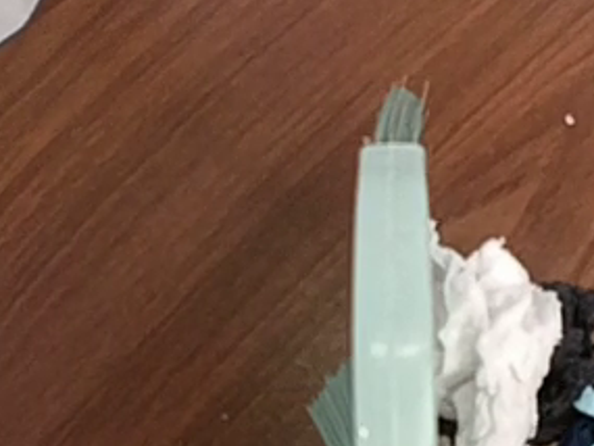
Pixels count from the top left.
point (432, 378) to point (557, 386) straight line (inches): 4.1
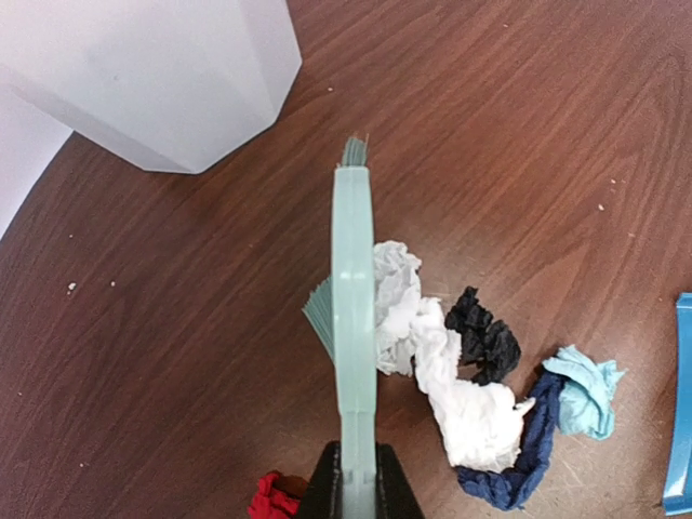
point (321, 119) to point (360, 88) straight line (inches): 1.4
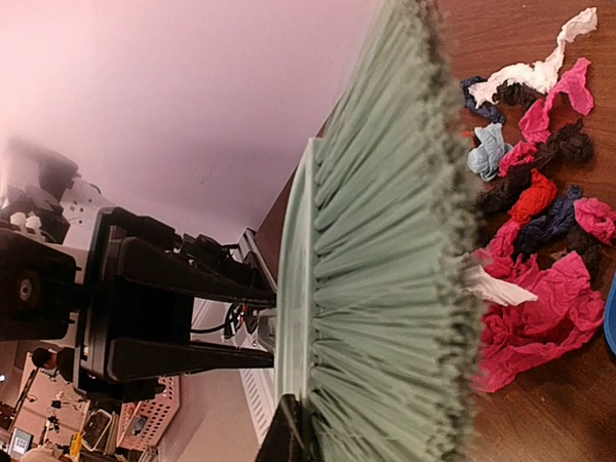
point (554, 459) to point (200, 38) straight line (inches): 31.2
